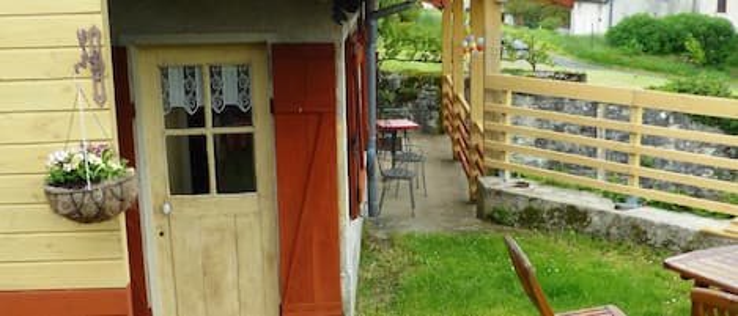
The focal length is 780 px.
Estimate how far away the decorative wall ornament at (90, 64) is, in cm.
311.3
